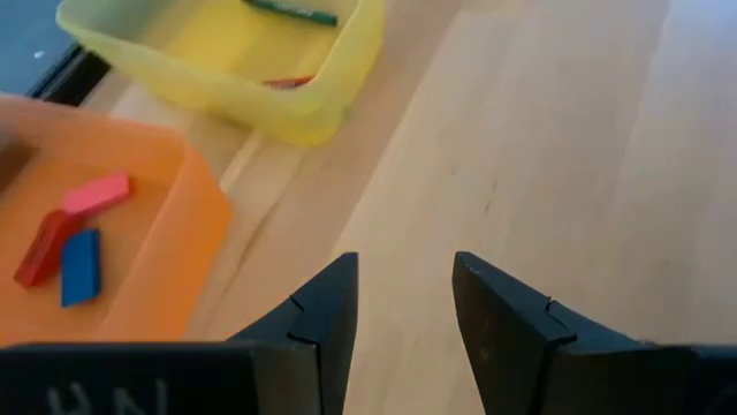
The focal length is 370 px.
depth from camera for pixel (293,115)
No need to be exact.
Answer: Somewhere near 22 cm.
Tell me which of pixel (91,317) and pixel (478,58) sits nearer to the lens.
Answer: Pixel (91,317), by the look of it.
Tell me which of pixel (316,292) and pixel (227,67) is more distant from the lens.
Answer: Looks like pixel (227,67).
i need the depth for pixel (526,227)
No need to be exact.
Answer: 23 cm from the camera.
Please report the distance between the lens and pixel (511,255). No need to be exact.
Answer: Its depth is about 22 cm.
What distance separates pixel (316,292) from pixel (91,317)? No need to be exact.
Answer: Roughly 22 cm.
